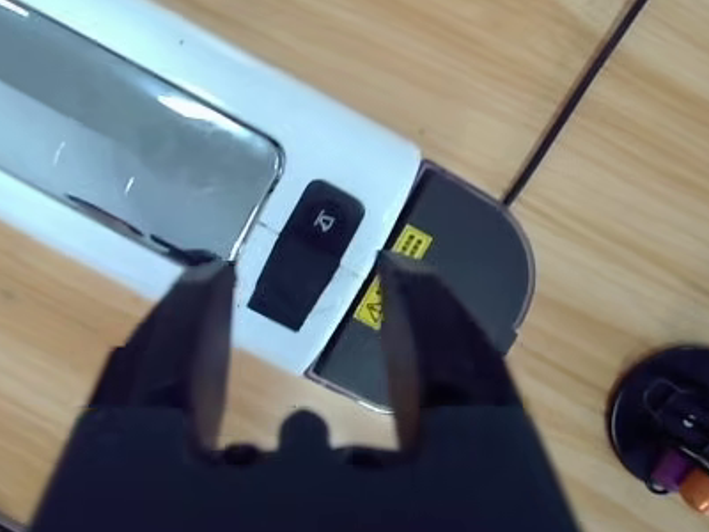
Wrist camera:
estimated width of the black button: 0.021 m
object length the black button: 0.047 m
